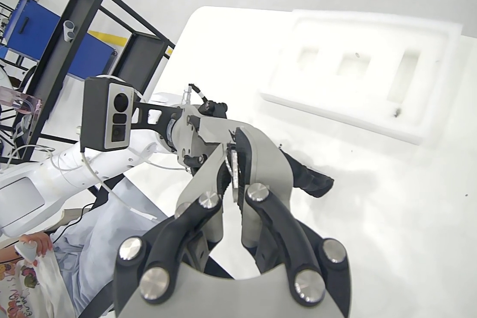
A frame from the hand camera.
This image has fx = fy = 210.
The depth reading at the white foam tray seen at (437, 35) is 31.1 cm.
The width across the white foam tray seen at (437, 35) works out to 29.7 cm.
